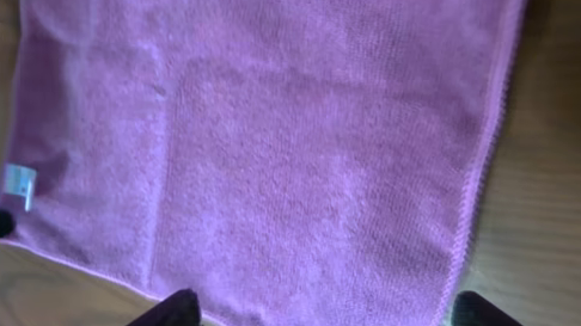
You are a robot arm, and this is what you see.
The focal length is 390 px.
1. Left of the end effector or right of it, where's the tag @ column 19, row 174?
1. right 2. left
2
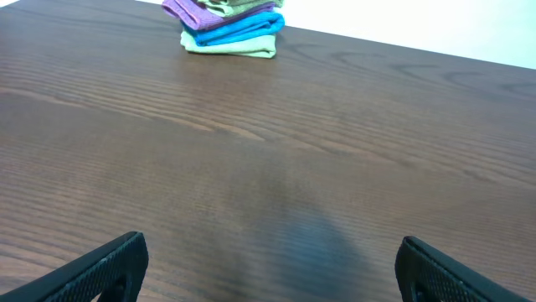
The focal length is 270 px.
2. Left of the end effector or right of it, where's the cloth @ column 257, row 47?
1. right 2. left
2
